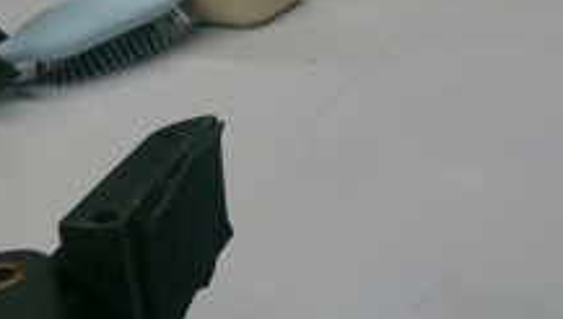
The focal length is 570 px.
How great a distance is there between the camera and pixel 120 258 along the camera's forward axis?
0.234 feet

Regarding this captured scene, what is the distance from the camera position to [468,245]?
195 mm

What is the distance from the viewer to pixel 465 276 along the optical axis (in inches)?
7.25

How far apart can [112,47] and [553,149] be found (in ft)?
0.956

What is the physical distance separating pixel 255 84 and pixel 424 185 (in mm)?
144

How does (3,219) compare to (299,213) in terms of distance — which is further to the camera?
(3,219)

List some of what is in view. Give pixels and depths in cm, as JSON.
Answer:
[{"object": "hairbrush", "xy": [79, 27], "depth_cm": 37.5}]

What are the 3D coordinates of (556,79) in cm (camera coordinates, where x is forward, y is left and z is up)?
(27.7, -14.4, 4.2)

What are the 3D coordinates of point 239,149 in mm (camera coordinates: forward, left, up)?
(280, 19, 5)

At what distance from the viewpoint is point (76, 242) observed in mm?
72

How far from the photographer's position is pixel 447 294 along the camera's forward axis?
0.590ft

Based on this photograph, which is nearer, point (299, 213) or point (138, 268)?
point (138, 268)

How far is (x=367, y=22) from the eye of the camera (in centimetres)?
39.2

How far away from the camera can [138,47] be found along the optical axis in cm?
40.2

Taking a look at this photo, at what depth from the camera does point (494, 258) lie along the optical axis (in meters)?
0.187
